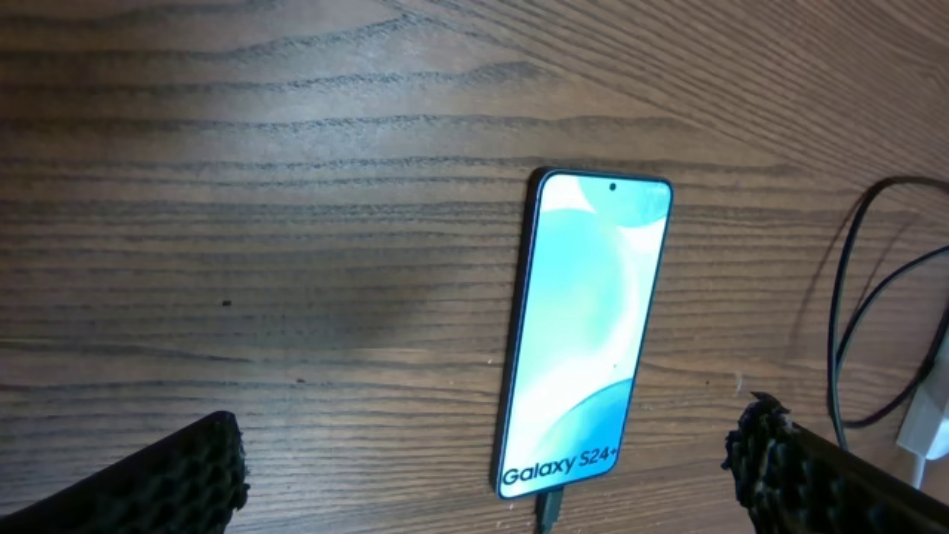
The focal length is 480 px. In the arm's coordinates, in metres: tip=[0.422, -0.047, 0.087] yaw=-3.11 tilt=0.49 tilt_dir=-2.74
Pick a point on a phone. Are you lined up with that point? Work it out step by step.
Phone: pixel (598, 212)
Going straight down, the gripper lands at: (356, 292)
Offset right in the picture ≈ 0.101 m
Offset up in the picture ≈ 0.025 m
Picture right, in the arm's axes = (cos(yaw), sin(yaw)) = (cos(-3.11), sin(-3.11)) = (-1.000, -0.032)
Picture up, in the arm's axes = (-sin(yaw), cos(yaw)) = (0.032, -1.000)
Move = offset right × picture right + offset up × picture up = 0.101 × (-1.000, -0.032) + 0.025 × (0.032, -1.000) = (-0.100, -0.028) m
Goal = tip + move = (0.422, -0.047) + (-0.100, -0.028) = (0.322, -0.075) m
Distance to move = √((-0.100)² + (-0.028)²) = 0.104 m
Lined up (within 0.02 m)? 0.104 ≥ 0.02, so no
